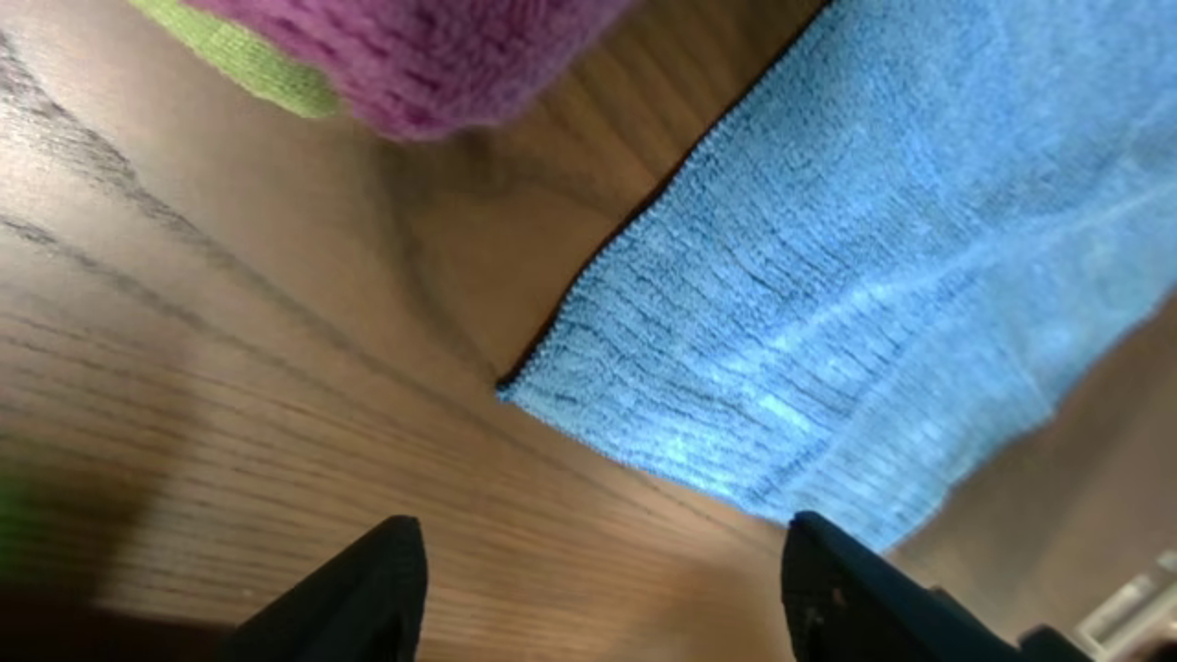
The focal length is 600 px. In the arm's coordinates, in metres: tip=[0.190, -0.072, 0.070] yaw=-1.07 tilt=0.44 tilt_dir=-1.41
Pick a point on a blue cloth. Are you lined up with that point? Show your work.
Blue cloth: at (896, 254)
Spot straight below the gripper: (460, 296)
Offset right in the picture ≈ 0.158 m
Offset up in the picture ≈ -0.016 m (measured in the arm's xy plane; from this camera angle, the point appears above the landing spot)
Picture right, in the arm's axes = (cos(yaw), sin(yaw)) = (cos(-1.07), sin(-1.07)) = (0.480, -0.877)
Picture up, in the arm's axes = (-sin(yaw), cos(yaw)) = (0.877, 0.480)
Move = offset right × picture right + offset up × picture up = 0.158 × (0.480, -0.877) + (-0.016) × (0.877, 0.480) = (0.062, -0.146) m
Target = tip + move = (0.190, -0.072) + (0.062, -0.146) = (0.252, -0.218) m
Distance to move = √(0.062² + (-0.146)²) = 0.159 m
Lined up (within 0.02 m)? 0.159 ≥ 0.02, so no
